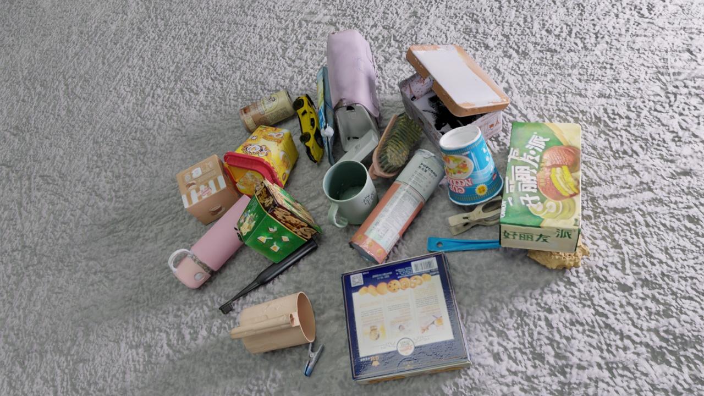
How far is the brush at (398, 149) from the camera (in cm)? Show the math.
Edges: (408, 115), (372, 179)
Physical size across the view ~ 13.7 cm
Size in the image = sqrt((408 - 372)**2 + (179 - 115)**2) = 73 px
Focal length ~ 500 px
Depth = focal length * physical size / size in the image = 500 * 13.7 / 73 = 93.8 cm
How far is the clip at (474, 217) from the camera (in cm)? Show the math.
Edges: (450, 229), (501, 206)
Physical size across the view ~ 9.7 cm
Size in the image = sqrt((501 - 450)**2 + (229 - 206)**2) = 56 px
Depth = focal length * physical size / size in the image = 500 * 9.7 / 56 = 86.6 cm
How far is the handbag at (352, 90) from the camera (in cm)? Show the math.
Edges: (335, 32), (348, 151)
Physical size across the view ~ 23.9 cm
Size in the image = sqrt((348 - 335)**2 + (151 - 32)**2) = 120 px
Depth = focal length * physical size / size in the image = 500 * 23.9 / 120 = 99.6 cm
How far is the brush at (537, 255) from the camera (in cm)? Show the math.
Edges: (428, 250), (589, 252)
Physical size across the view ~ 26.5 cm
Size in the image = sqrt((589 - 428)**2 + (252 - 250)**2) = 161 px
Depth = focal length * physical size / size in the image = 500 * 26.5 / 161 = 82.3 cm
